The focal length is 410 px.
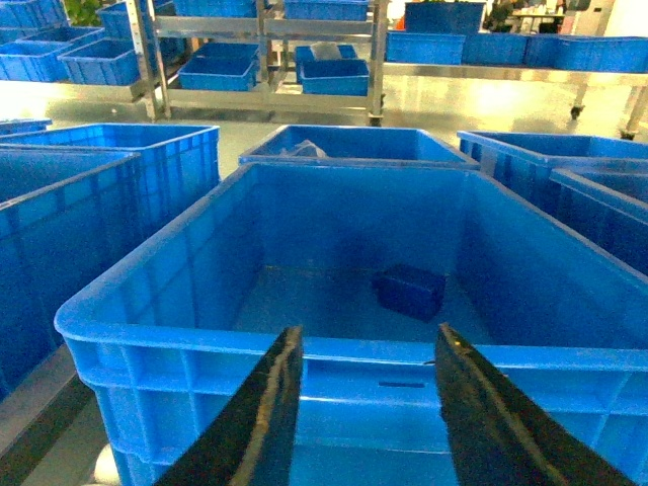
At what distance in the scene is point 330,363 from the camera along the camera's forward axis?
17.6 centimetres

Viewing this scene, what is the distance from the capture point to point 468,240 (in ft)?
1.79

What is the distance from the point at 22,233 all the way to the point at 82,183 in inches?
4.33

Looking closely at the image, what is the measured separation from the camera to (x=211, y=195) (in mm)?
389

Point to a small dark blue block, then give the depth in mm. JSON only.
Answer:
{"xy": [410, 290], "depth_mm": 484}

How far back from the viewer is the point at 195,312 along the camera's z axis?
1.108 ft

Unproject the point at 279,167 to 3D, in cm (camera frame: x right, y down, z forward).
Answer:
(-7.1, -11.8, 56.0)

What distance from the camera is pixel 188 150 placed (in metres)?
0.83

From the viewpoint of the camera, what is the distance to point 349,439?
0.611 ft

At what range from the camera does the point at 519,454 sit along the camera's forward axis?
0.07 meters

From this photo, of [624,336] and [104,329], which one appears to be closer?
[104,329]

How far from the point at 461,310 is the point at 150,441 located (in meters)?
0.39

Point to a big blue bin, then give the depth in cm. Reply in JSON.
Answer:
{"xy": [334, 349], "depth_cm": 17.2}

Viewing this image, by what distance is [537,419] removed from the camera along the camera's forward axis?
0.229 ft

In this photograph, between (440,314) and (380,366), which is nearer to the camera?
(380,366)

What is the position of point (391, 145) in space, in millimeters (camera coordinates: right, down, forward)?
(143, -260, 981)

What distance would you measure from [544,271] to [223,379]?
27.9 cm

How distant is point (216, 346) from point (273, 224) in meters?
0.43

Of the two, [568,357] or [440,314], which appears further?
[440,314]
